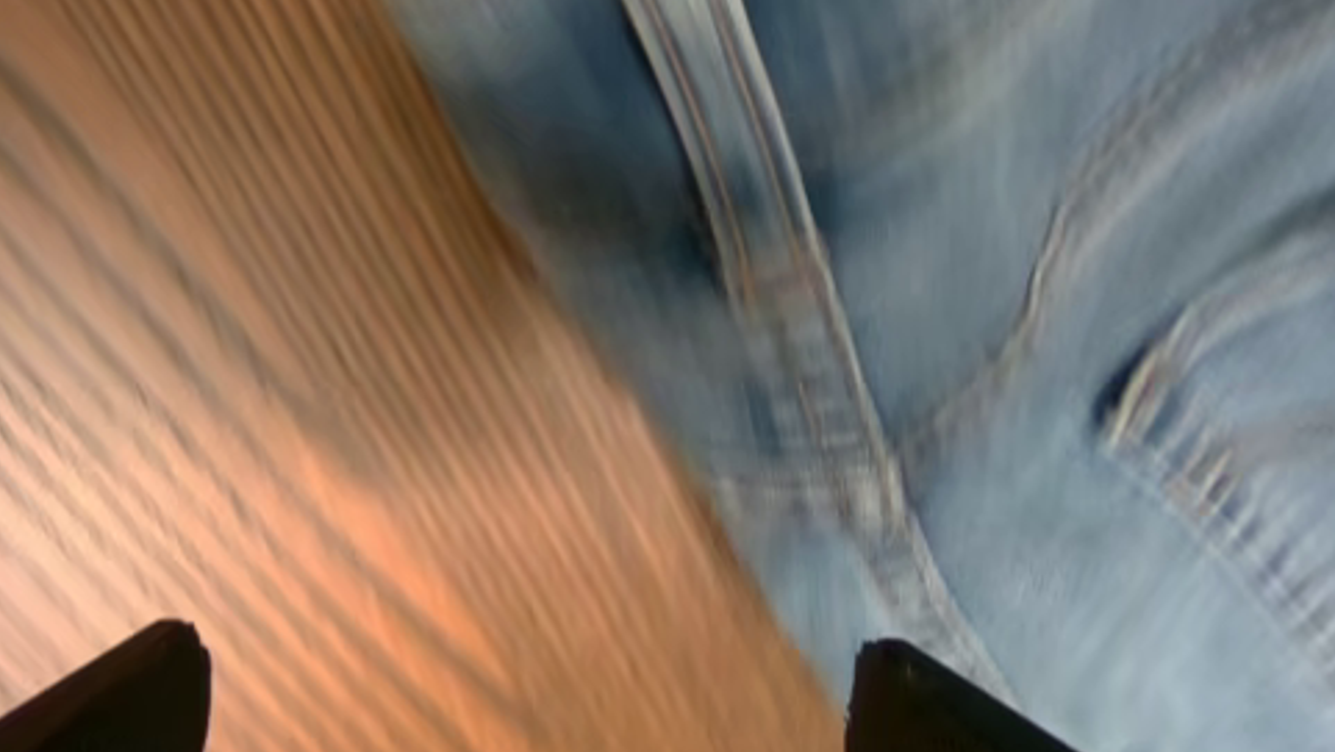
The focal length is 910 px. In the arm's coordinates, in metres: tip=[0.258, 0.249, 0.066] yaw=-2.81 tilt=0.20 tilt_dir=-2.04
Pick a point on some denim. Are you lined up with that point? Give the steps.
Denim: at (936, 123)
Going straight down, the gripper lands at: (472, 408)
Error right in the picture ≈ 0.084 m
Error up in the picture ≈ 0.051 m
Picture right, in the arm's axes = (cos(yaw), sin(yaw)) = (cos(-2.81), sin(-2.81)) = (-0.946, -0.326)
Picture up, in the arm's axes = (-sin(yaw), cos(yaw)) = (0.326, -0.946)
Move = error right × picture right + error up × picture up = 0.084 × (-0.946, -0.326) + 0.051 × (0.326, -0.946) = (-0.063, -0.076) m
New position = tip + move = (0.258, 0.249) + (-0.063, -0.076) = (0.195, 0.173) m
Length of the move = √((-0.063)² + (-0.076)²) = 0.099 m
Lined up (within 0.02 m)? 0.099 ≥ 0.02, so no
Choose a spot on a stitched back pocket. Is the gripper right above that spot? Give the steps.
Stitched back pocket: at (1264, 420)
Going straight down, the gripper lands at: (472, 408)
Error right in the picture ≈ 0.172 m
Error up in the picture ≈ -0.011 m
Picture right, in the arm's axes = (cos(yaw), sin(yaw)) = (cos(-2.81), sin(-2.81)) = (-0.946, -0.326)
Picture up, in the arm's axes = (-sin(yaw), cos(yaw)) = (0.326, -0.946)
Move = error right × picture right + error up × picture up = 0.172 × (-0.946, -0.326) + (-0.011) × (0.326, -0.946) = (-0.166, -0.046) m
New position = tip + move = (0.258, 0.249) + (-0.166, -0.046) = (0.092, 0.203) m
Length of the move = √((-0.166)² + (-0.046)²) = 0.172 m
Lined up (within 0.02 m)? 0.172 ≥ 0.02, so no
